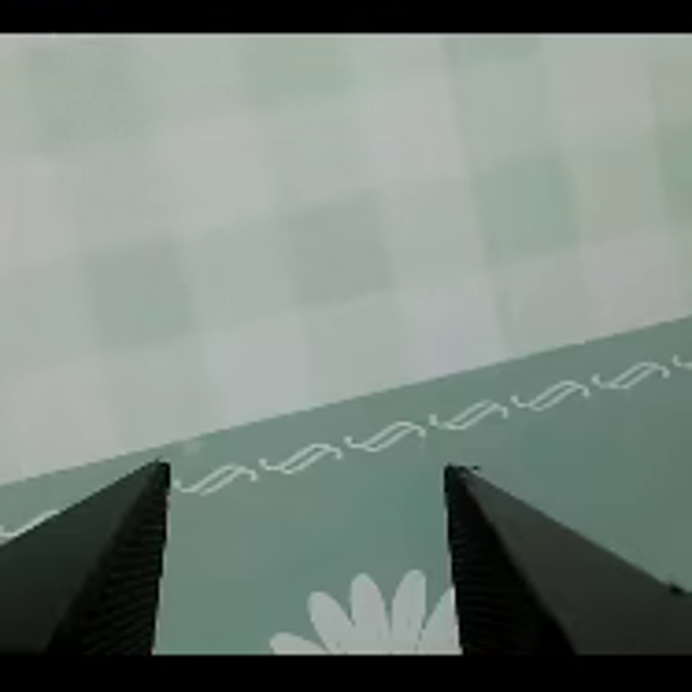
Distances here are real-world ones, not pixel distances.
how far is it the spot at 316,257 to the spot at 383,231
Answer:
about 0.028 m
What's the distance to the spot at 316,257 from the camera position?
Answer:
about 0.343 m
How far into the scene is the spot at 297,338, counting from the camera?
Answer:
about 0.344 m
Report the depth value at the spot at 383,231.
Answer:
about 0.346 m
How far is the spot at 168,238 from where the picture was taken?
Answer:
about 0.333 m
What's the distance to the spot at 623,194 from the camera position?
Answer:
about 0.362 m
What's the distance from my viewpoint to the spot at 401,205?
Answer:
about 0.347 m
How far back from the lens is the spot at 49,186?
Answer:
about 0.326 m
